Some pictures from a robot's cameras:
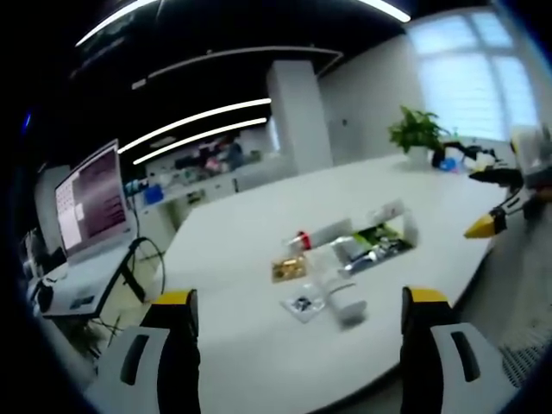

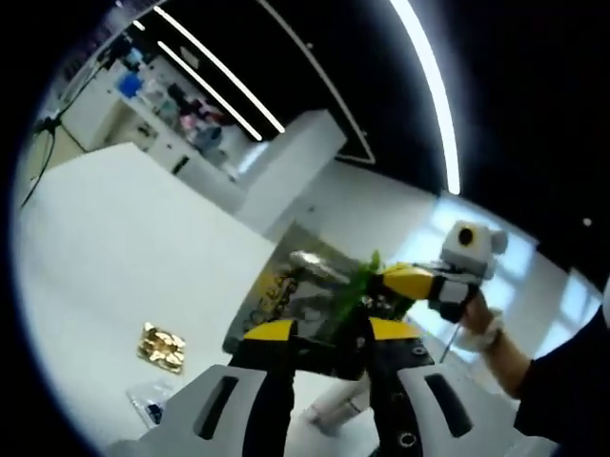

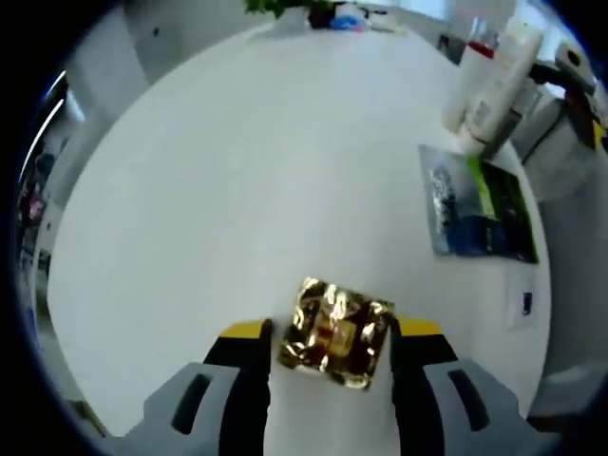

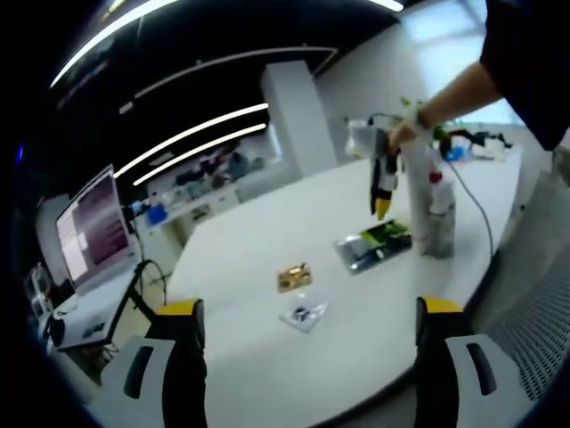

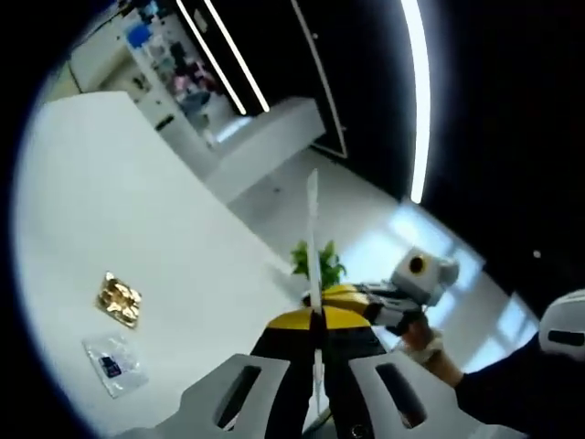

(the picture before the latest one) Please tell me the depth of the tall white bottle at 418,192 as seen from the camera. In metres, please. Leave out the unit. 0.24
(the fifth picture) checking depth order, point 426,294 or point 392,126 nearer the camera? point 426,294
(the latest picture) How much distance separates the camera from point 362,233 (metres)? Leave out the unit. 2.64
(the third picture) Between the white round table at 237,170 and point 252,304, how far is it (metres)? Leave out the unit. 0.12
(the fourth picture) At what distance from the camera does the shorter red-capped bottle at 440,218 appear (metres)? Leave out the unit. 0.23
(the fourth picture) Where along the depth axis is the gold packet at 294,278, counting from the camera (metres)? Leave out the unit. 0.34
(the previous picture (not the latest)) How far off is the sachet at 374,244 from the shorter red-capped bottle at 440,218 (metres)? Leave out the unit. 0.15
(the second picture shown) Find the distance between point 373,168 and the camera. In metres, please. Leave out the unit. 3.31
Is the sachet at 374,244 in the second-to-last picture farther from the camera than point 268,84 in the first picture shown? No
